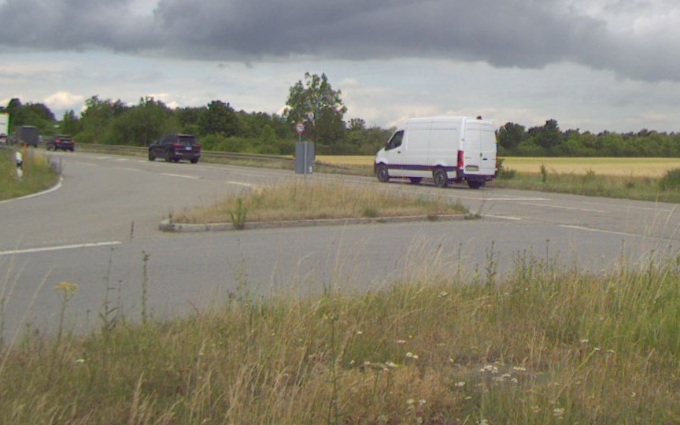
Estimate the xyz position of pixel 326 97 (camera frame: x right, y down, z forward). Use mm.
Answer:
(-945, -7965, 55865)

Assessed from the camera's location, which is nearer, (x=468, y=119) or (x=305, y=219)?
(x=305, y=219)

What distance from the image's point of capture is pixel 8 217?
13681 millimetres

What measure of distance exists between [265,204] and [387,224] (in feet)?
7.82

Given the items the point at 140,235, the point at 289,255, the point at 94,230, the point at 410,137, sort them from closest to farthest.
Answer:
the point at 289,255, the point at 140,235, the point at 94,230, the point at 410,137

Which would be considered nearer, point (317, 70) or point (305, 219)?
point (305, 219)

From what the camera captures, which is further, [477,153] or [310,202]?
[477,153]

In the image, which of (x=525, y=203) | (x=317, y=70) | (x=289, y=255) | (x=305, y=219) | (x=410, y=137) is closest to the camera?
(x=289, y=255)

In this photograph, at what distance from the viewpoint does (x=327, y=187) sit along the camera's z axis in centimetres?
1567

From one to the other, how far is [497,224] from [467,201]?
199 inches

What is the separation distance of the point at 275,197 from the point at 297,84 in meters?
43.8

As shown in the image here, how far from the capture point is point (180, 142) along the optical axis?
162 ft

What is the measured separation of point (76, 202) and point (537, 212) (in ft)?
30.8

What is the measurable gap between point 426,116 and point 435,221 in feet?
57.4

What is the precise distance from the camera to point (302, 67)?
56992mm

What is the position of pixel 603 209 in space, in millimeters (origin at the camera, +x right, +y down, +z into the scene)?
(5749, -47, 16493)

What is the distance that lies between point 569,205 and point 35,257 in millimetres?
11778

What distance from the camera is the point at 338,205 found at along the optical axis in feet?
45.0

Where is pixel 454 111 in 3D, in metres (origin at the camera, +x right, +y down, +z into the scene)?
(4.30, -3.61, 28.44)

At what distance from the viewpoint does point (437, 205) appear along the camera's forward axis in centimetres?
1458

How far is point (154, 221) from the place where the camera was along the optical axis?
12.5 meters

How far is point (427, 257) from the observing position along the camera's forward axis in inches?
374

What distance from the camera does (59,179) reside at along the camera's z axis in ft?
78.9
